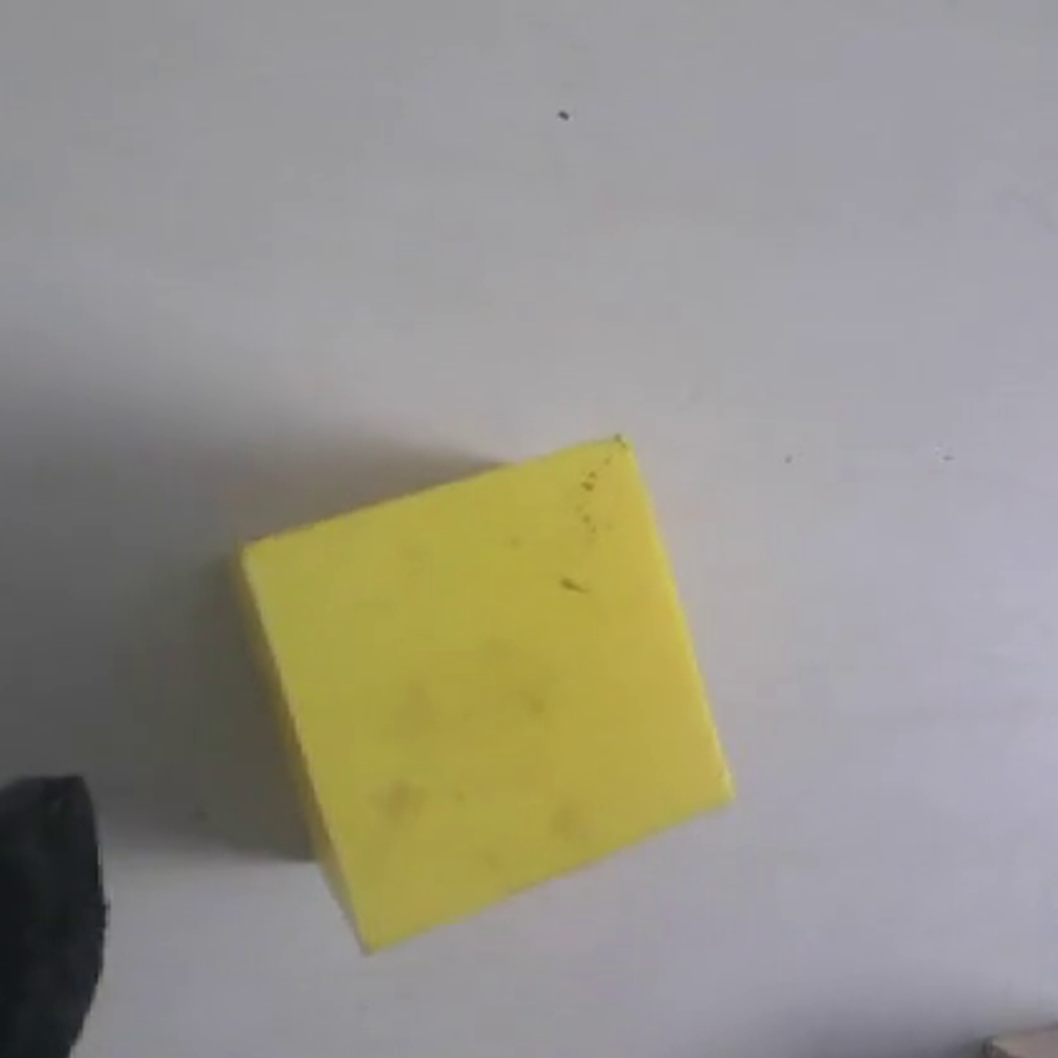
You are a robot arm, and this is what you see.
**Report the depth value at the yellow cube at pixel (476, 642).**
175 millimetres

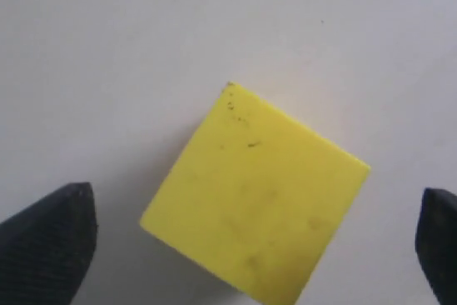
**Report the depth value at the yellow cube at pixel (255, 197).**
141 millimetres

